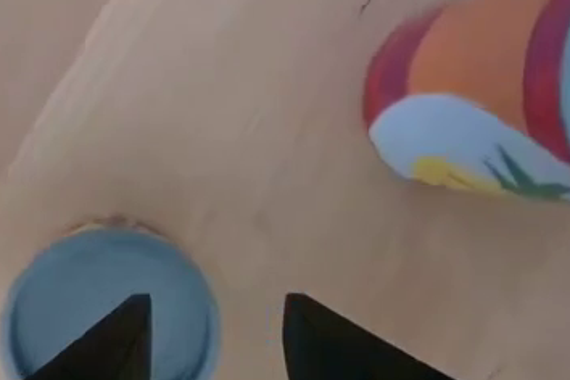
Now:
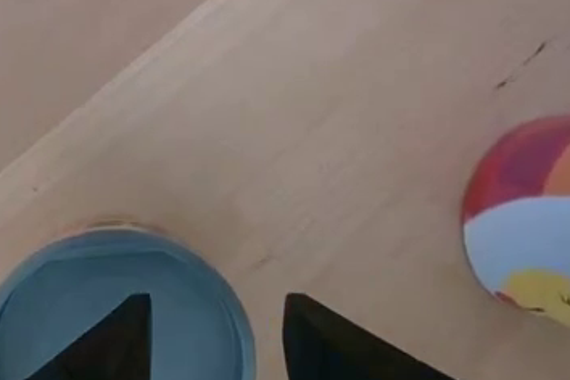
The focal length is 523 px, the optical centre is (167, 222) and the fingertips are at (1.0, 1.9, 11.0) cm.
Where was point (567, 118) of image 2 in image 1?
[416, 23]
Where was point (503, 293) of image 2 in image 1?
[416, 178]
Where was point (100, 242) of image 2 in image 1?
[75, 243]
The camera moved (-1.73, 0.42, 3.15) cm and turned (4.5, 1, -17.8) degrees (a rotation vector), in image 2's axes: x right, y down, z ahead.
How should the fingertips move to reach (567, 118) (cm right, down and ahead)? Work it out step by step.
Same point in image 1: (416, 23)
Lens distortion: small
Corrected for the turn = (416, 23) rotated by (-4.5, -1, 17.8) degrees = (441, 150)
Shift in x = 441 - 567 = -126 px
Pixels from centre = 441 - 167 = 274 px
Depth = (focal length × move right - pixels from centre × move ahead) / shift = (523 × (-1.73) - 274 × 3.15) / (-126) = (-904.79 - 863.1) / (-126) = -1767.89 / (-126) = 14.0 cm
Right of the camera ≈ 10.9 cm
Down from the camera ≈ -2.8 cm
Offset = (right, down, depth) - fingertips = (10.9, -2.8, 14.0) - (1.0, 1.9, 11.0) = (9.9, -4.7, 3.0) cm
Between the fingers? no
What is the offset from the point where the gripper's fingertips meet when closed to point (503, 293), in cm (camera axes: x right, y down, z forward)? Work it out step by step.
Same point in image 1: (416, 178)
Lens distortion: small
Corrected for the turn = (416, 178) rotated by (-4.5, -1, 17.8) degrees = (401, 295)
Shift in x = 401 - 503 = -102 px
Pixels from centre = 401 - 167 = 234 px
Depth = (focal length × move right - pixels from centre × move ahead) / shift = (523 × (-1.73) - 234 × 3.15) / (-102) = (-904.79 - 737.1) / (-102) = -1641.89 / (-102) = 16.1 cm
Right of the camera ≈ 10.5 cm
Down from the camera ≈ 2.2 cm
Offset = (right, down, depth) - fingertips = (10.5, 2.2, 16.1) - (1.0, 1.9, 11.0) = (9.5, 0.3, 5.1) cm
Between the fingers? no
